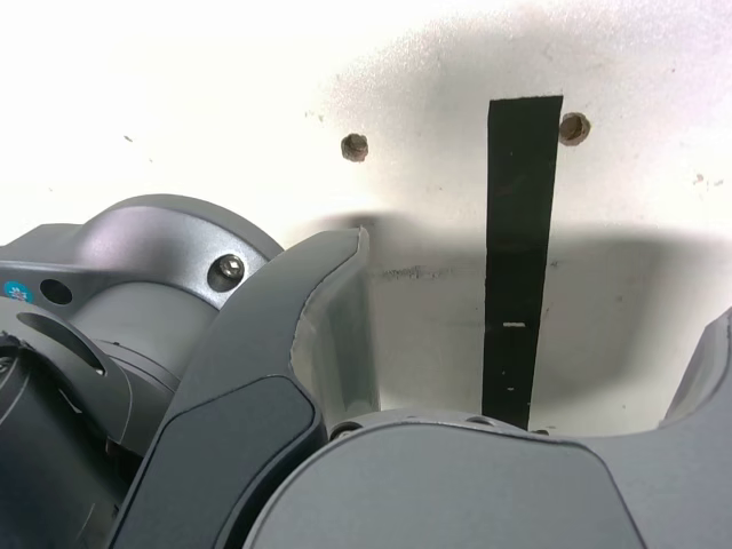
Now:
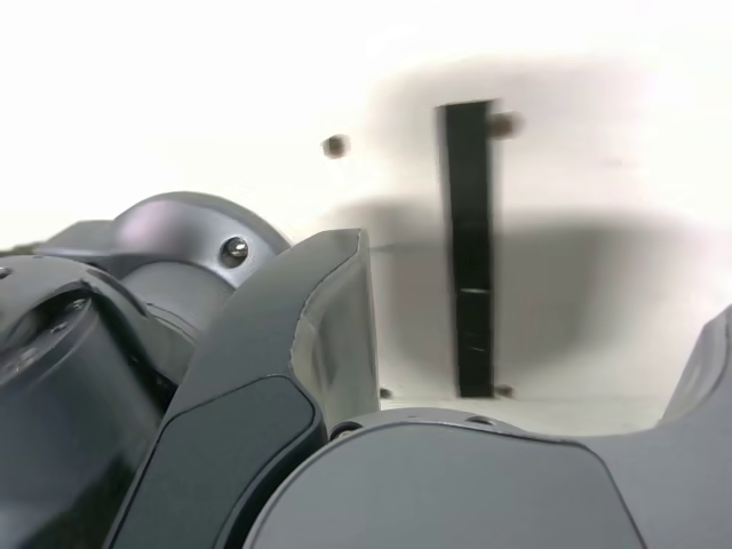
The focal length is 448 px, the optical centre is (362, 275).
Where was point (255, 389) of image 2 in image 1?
on the gripper
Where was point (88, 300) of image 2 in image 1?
[15, 359]
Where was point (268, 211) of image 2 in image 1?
[268, 221]
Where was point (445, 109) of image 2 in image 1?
[496, 105]
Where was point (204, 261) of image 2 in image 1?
[189, 282]
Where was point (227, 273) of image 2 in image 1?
[217, 298]
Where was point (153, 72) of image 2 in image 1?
[129, 47]
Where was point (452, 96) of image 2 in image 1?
[507, 90]
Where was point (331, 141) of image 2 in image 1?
[349, 140]
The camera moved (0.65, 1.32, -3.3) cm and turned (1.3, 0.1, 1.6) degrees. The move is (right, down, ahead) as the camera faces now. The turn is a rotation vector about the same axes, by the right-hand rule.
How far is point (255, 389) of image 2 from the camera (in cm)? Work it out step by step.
Match in image 1: it moves with the camera, so can't triangulate
Depth ~ 7.4 cm
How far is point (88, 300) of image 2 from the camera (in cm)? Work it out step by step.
Match in image 1: (15, 359)
Lens distortion: small
Without the rotation = (15, 359) rotated by (-1.3, -0.1, -1.6) degrees = (15, 379)
Disparity in y = 379 - 300 = 79 px
Pixels from centre = 379 - 275 = 104 px
Depth = (focal length * move down - pixels from centre * move ahead) / disparity = (448 * 1.32 - 104 * (-3.3)) / 79 = (591.36 - (-343.2)) / 79 = 934.56 / 79 = 11.8 cm
